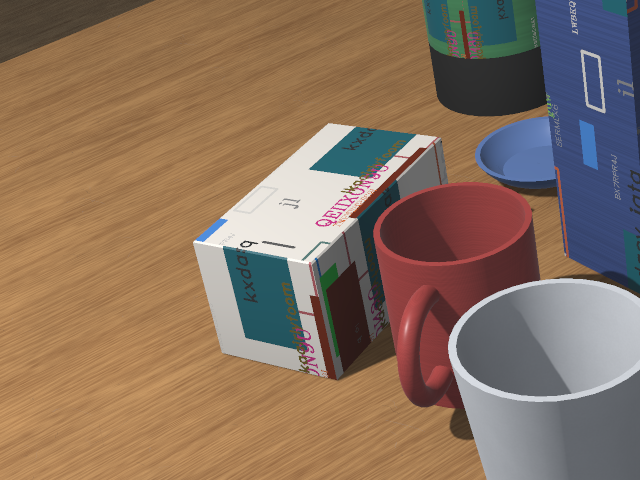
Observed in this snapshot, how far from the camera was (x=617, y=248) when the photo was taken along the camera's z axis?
0.745 metres

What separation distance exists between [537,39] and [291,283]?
0.956 ft

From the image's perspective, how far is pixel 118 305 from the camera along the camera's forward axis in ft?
2.717

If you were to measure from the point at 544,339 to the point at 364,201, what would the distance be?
0.569 ft

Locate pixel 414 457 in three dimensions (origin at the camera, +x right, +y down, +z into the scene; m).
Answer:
(0.042, 0.097, 0.671)

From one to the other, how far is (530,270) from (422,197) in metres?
0.068

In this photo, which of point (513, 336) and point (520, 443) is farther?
point (513, 336)

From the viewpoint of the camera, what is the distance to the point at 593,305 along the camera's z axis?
0.574m

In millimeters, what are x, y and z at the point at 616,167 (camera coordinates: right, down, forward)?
(142, -35, 717)

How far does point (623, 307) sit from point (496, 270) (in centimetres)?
10.3

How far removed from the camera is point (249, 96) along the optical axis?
103.2cm

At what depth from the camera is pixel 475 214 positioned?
28.27 inches

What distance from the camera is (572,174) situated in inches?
29.55

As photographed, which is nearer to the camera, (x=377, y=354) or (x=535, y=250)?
(x=535, y=250)

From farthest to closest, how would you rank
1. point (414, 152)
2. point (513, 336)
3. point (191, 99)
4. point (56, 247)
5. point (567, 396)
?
point (191, 99), point (56, 247), point (414, 152), point (513, 336), point (567, 396)

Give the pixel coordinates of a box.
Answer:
[313, 249]

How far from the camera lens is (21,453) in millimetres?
727

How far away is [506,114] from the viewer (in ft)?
3.078
